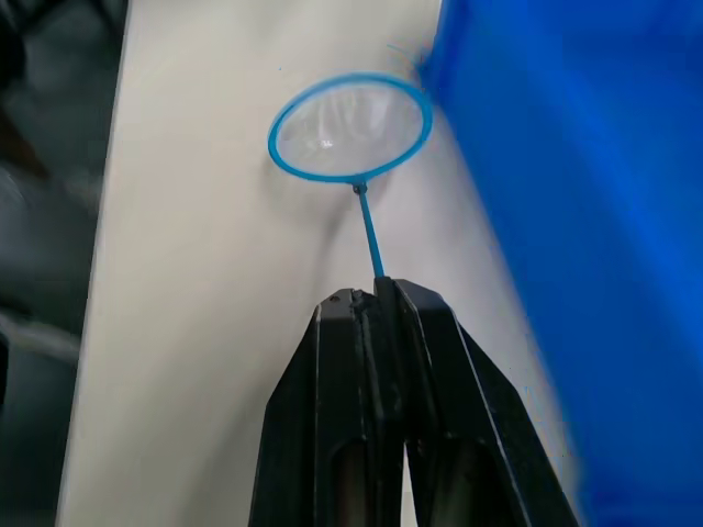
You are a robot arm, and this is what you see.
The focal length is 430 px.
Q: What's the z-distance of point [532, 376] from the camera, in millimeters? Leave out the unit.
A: 161
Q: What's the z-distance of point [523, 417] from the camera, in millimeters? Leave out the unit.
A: 61
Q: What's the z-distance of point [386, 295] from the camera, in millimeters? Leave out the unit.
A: 85
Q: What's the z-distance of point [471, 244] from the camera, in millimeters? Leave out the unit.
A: 192
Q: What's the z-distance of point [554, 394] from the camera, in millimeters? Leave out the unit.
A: 157
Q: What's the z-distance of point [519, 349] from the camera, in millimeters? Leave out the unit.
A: 167
